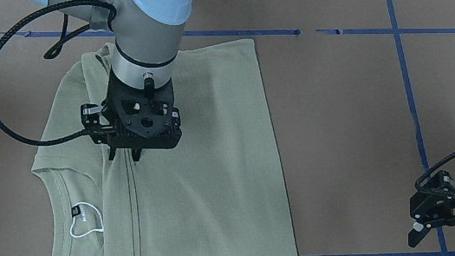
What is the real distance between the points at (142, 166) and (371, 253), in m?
0.35
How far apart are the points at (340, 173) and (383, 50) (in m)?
0.25
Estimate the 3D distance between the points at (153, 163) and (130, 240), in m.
0.12
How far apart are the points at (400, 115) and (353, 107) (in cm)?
7.9
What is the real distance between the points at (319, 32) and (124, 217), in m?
0.46
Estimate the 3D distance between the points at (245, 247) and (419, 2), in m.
0.57
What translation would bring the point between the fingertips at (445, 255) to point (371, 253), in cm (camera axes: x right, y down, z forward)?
-5.3, 1.3, 13.0
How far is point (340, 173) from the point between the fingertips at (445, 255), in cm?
22.9
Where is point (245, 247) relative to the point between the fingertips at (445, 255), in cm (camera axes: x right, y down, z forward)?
-23.3, 0.3, 11.6
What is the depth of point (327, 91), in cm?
96.6
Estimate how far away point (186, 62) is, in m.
0.94
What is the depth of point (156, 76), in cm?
71.1
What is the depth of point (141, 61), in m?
0.69
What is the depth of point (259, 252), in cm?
83.6
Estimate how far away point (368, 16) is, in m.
1.03
